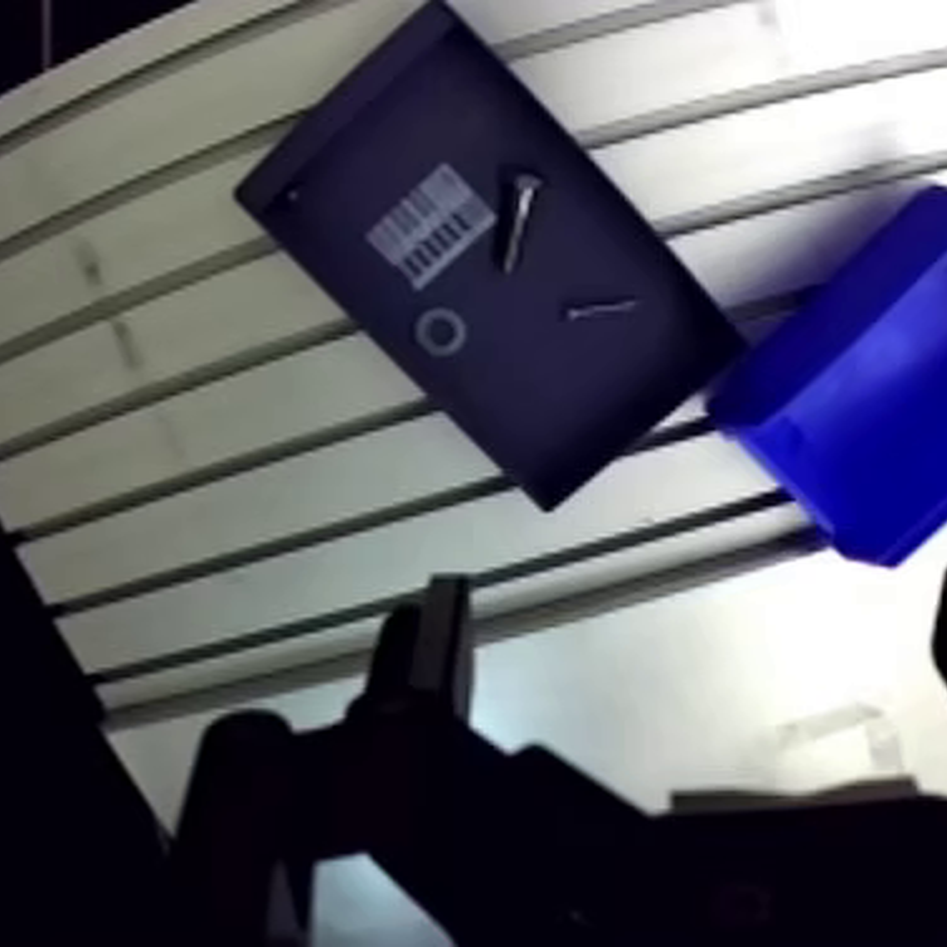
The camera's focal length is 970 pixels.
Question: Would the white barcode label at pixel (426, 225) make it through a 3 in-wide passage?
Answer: Yes.

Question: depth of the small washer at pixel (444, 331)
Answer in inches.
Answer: 17.6 in.

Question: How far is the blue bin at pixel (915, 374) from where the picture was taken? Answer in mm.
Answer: 466 mm.

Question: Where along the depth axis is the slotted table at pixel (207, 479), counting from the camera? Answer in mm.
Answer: 487 mm.

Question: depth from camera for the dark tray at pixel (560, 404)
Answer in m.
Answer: 0.462 m.

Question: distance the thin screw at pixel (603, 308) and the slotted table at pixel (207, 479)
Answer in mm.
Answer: 222 mm.

